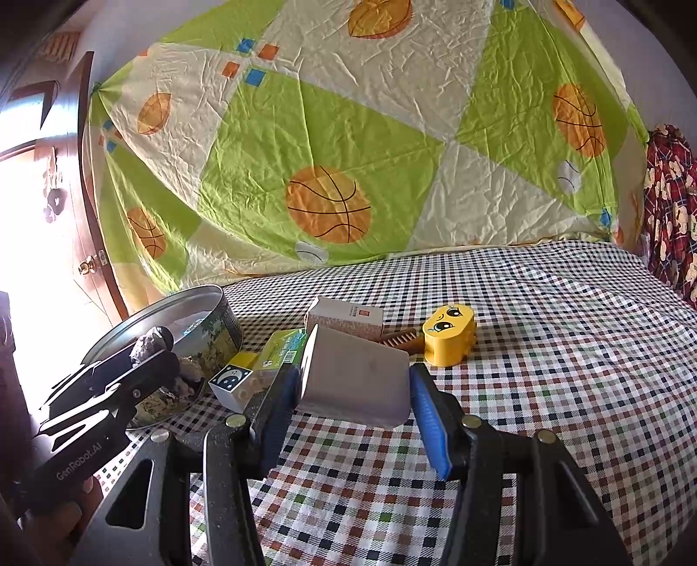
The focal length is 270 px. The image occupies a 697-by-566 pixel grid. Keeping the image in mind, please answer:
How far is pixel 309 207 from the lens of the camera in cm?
47.2

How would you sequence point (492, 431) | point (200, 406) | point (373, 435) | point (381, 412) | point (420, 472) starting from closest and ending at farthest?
point (492, 431)
point (381, 412)
point (420, 472)
point (373, 435)
point (200, 406)

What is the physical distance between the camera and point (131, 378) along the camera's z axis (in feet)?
0.347

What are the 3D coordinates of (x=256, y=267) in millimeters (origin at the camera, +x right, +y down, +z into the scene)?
(-215, -74, 576)

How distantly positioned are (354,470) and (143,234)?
0.745 metres

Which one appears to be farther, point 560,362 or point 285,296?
point 285,296

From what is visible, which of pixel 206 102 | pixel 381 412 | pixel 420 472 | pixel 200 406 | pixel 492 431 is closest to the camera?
pixel 492 431

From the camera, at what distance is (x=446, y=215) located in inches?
17.41

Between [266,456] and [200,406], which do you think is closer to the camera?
[266,456]

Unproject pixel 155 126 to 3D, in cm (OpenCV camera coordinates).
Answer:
(-47.7, -42.2, 41.3)

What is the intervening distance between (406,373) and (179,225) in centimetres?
65.3

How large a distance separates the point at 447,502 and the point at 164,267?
0.743 metres

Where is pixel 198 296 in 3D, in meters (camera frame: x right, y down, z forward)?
(-0.262, -0.005, 0.405)

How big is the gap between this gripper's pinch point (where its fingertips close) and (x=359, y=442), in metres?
0.072

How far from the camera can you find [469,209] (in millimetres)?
427

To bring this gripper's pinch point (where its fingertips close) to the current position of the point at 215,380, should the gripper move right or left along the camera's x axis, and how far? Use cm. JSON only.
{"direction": "left", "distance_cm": 12.5}

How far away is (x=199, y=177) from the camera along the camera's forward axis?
1.530ft

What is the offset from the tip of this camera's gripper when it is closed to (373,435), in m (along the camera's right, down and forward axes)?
(0.014, 0.058, 0.041)

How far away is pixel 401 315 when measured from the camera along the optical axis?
0.318 m

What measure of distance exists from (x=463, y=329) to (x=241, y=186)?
0.478 metres

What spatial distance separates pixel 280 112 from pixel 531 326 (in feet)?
1.694

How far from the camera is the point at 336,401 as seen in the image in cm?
10.0

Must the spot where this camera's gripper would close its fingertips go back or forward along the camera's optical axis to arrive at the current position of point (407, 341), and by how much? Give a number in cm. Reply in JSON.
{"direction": "forward", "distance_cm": 11.6}

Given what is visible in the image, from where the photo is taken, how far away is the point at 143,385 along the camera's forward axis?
109 mm

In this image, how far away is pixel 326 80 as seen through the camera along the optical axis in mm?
358

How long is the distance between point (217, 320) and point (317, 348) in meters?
0.214

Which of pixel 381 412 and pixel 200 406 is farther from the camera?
pixel 200 406
